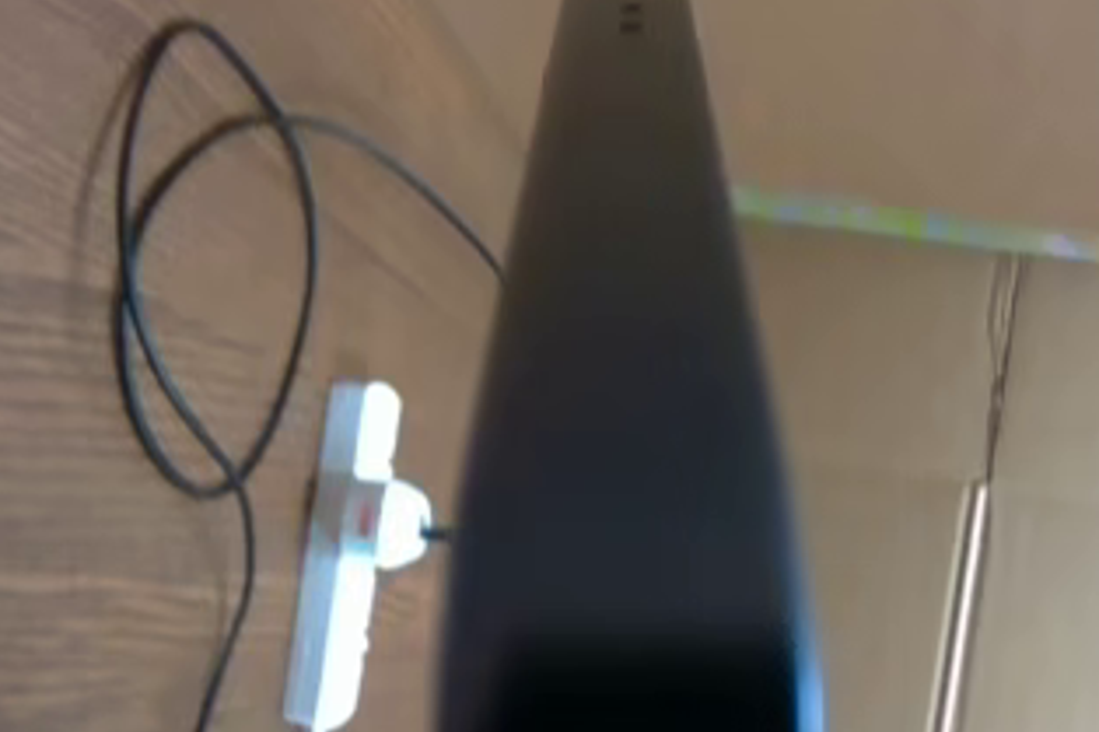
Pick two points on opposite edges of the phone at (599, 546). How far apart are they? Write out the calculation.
Actual size ~ 1.6 cm
Edges: (456, 546), (792, 546)
Apparent size = 792 - 456 = 336 px
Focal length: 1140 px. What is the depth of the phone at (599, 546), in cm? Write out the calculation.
Distance = focal length * actual size / apparent size = 1140 * 1.6 / 336 = 5.4 cm
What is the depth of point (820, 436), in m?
1.048
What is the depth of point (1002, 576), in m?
1.027
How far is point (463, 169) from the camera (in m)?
0.842
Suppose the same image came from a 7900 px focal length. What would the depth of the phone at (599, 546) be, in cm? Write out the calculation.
Distance = focal length * actual size / apparent size = 7900 * 1.6 / 336 = 37.6 cm
